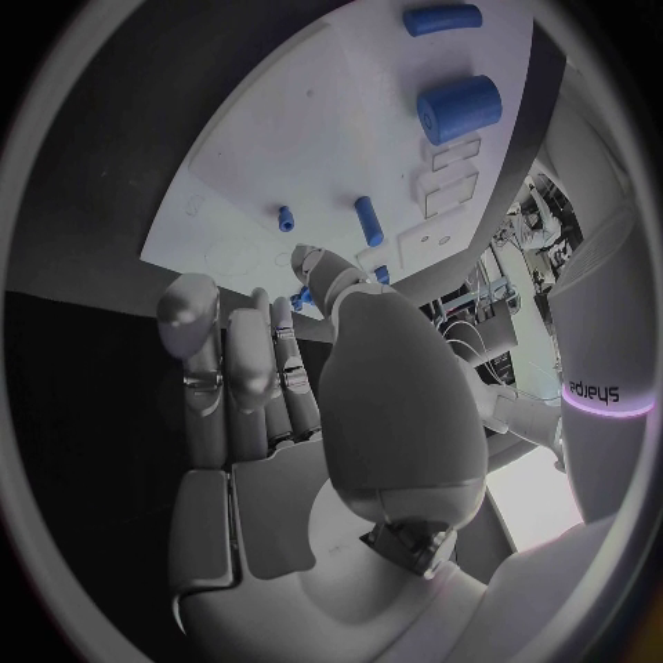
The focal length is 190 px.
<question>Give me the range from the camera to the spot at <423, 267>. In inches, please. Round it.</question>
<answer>14 inches.</answer>
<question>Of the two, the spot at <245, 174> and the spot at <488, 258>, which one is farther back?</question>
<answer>The spot at <488, 258>.</answer>
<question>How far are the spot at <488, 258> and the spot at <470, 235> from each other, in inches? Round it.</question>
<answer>100 inches.</answer>
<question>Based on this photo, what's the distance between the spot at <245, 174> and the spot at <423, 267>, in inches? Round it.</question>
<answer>14 inches.</answer>
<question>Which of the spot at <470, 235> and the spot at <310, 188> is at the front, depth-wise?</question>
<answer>The spot at <310, 188>.</answer>
